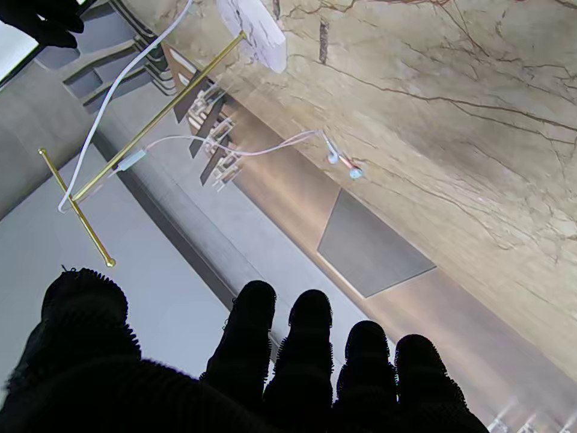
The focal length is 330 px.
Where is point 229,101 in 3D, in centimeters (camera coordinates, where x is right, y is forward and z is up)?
(-13.4, 76.1, 26.1)

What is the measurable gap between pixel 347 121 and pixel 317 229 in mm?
286

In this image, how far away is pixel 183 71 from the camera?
860 millimetres

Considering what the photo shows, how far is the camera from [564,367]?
1.281ft

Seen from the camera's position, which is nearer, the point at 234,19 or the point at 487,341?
the point at 234,19

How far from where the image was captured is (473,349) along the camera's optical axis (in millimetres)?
491

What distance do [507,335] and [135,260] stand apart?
0.68m

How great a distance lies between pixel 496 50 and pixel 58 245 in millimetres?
862

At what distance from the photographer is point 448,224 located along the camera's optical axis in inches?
13.58

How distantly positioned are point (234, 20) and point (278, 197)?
352mm

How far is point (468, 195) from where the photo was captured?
0.27 meters

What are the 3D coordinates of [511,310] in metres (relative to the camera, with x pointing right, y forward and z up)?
(0.272, 0.388, -0.115)

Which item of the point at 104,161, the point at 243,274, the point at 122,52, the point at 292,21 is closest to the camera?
the point at 292,21

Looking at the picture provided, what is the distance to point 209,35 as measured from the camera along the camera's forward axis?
0.50m

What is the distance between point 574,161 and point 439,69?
0.09 meters

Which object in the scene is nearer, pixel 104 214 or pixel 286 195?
pixel 286 195

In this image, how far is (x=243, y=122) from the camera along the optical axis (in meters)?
0.73

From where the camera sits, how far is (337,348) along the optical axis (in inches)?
21.12

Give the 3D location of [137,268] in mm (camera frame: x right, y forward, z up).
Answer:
(-308, 675, -107)

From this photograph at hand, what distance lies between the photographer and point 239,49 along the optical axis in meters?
0.44

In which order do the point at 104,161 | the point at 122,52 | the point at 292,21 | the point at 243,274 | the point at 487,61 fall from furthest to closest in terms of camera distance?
1. the point at 122,52
2. the point at 104,161
3. the point at 243,274
4. the point at 292,21
5. the point at 487,61

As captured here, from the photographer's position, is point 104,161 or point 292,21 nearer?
point 292,21

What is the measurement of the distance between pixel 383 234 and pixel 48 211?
2.502 feet
